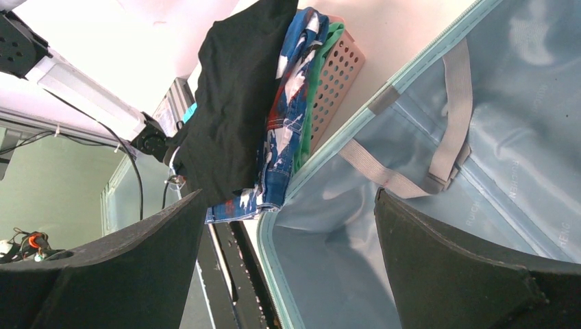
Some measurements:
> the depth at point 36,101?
30.7 in
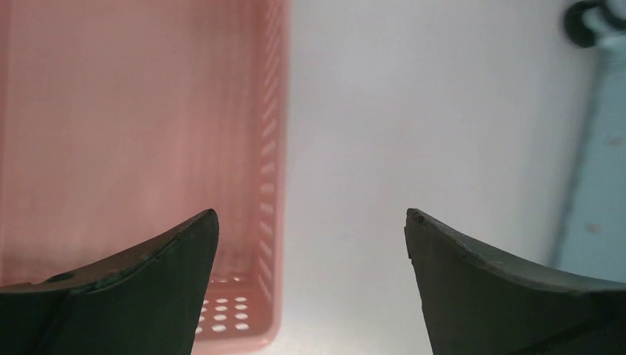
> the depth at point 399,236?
12.5 in
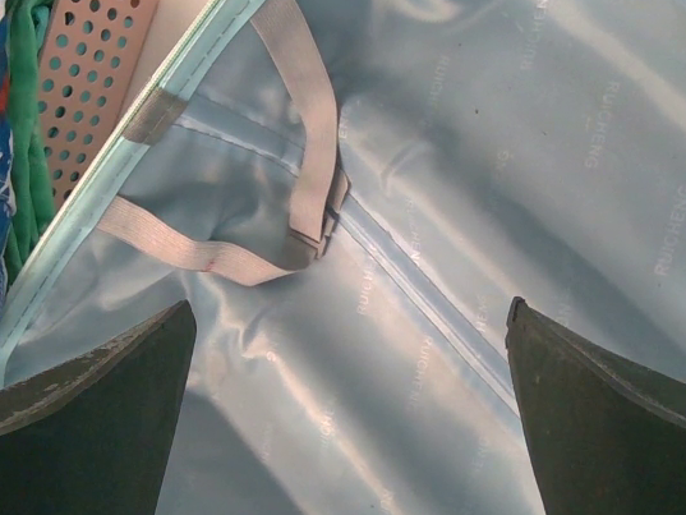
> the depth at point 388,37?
12.1 in
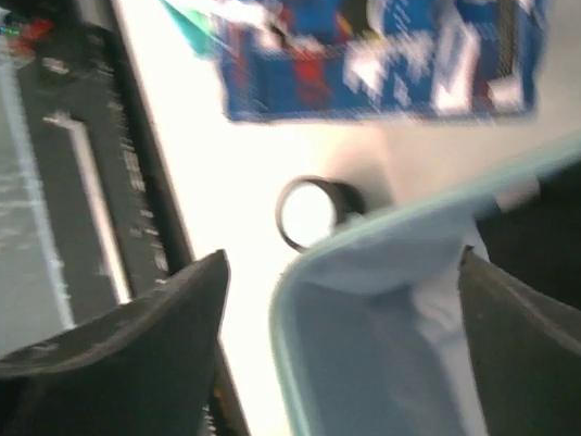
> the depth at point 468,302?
5.0 in
